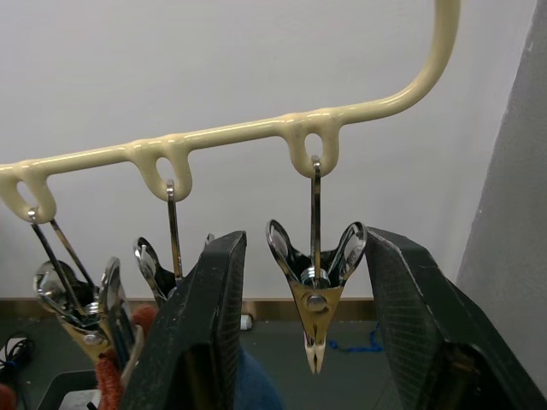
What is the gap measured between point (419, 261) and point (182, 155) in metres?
0.092

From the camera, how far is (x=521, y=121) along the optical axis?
66.6 cm

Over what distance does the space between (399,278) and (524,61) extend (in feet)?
2.636

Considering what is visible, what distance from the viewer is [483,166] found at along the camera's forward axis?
773 millimetres

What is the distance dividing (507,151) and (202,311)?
847 mm

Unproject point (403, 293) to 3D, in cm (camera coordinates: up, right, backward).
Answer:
(-2.0, 3.0, -7.4)

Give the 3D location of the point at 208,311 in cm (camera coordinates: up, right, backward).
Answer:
(-2.1, -1.2, -6.5)

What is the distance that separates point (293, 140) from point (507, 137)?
0.783 m

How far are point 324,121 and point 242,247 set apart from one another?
0.054 m

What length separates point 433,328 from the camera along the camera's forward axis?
6.2cm

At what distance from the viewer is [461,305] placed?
0.214 feet

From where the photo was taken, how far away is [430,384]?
0.065 m

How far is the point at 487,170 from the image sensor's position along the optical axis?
0.778 m

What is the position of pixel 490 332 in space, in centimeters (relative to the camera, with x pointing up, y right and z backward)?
(-2.5, 4.2, -6.2)

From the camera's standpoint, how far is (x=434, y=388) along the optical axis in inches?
2.56

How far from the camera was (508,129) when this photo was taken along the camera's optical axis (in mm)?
703

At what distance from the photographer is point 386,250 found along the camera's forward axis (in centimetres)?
8.6
